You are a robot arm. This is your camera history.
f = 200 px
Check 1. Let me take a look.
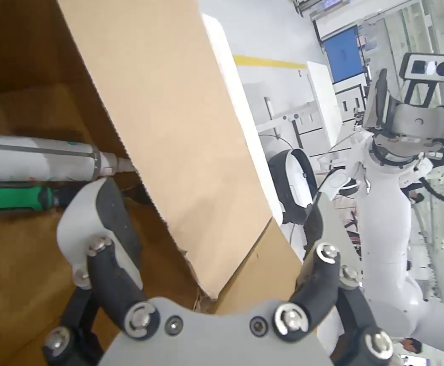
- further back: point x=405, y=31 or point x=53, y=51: Point x=405, y=31
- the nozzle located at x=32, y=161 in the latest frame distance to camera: 157 millimeters
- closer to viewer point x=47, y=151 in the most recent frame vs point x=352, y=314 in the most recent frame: Point x=352, y=314 in the most recent frame
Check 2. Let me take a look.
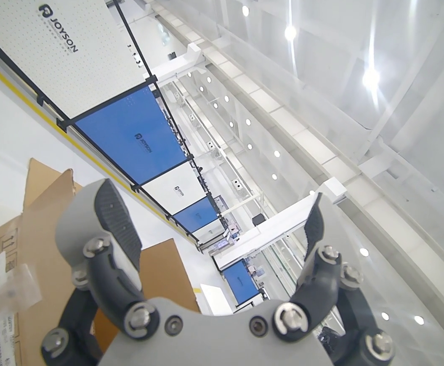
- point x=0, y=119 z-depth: 1335 millimeters
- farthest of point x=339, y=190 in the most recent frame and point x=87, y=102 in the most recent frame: Point x=339, y=190 in the most recent frame
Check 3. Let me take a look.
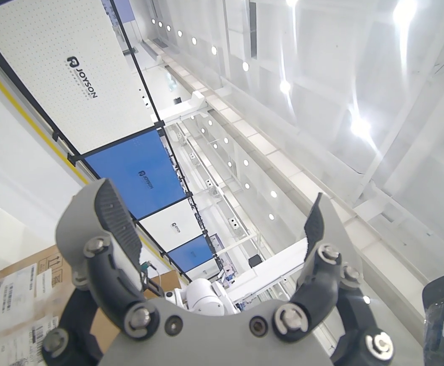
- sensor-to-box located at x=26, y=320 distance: 280 millimeters
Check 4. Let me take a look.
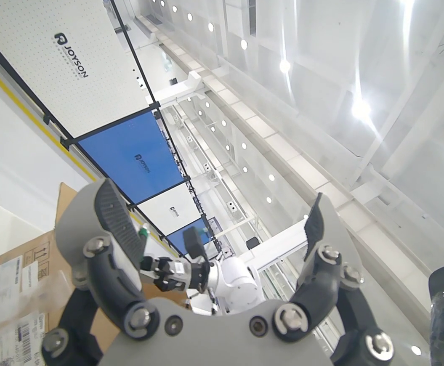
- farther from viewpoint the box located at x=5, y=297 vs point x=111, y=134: Point x=111, y=134
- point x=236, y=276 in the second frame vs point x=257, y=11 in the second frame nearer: Point x=257, y=11 in the second frame
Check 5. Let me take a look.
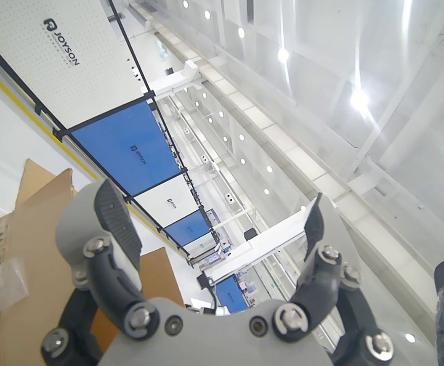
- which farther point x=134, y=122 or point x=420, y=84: Point x=420, y=84
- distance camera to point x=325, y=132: 5341 millimeters
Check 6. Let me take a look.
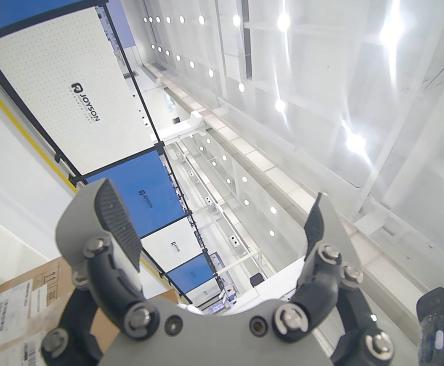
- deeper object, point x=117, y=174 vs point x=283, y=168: Point x=283, y=168
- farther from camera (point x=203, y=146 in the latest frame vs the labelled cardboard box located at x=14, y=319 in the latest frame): Point x=203, y=146 in the latest frame
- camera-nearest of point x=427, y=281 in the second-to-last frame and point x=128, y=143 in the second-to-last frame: Point x=128, y=143 in the second-to-last frame
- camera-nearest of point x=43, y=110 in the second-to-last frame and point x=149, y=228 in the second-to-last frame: Point x=43, y=110 in the second-to-last frame
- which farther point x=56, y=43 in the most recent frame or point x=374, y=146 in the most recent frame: Point x=374, y=146 in the most recent frame
